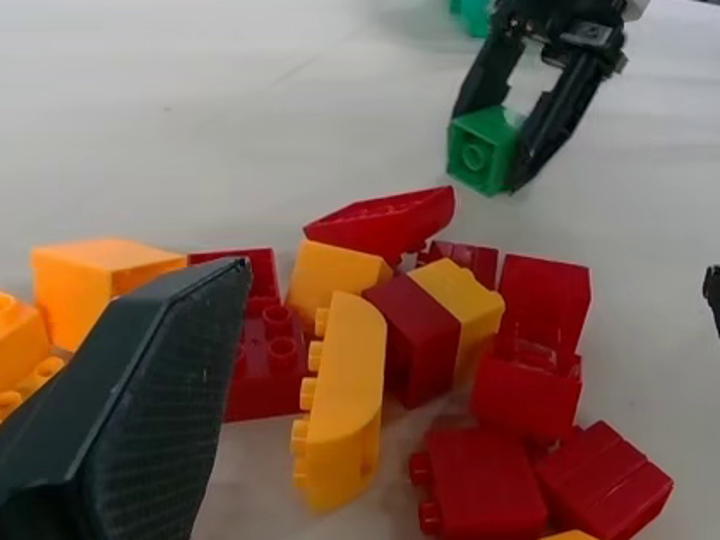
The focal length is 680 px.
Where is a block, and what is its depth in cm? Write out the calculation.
Position in the image: (486, 148)
Edges: (472, 188), (487, 108)
Size in the image = sqrt((487 - 472)^2 + (188 - 108)^2) = 81 px
Actual size: about 4.0 cm
Distance = focal length * actual size / size in the image = 680 * 4.0 / 81 = 33.6 cm
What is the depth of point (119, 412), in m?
0.062
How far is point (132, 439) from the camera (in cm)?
6.4
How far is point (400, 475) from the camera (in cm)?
20.6
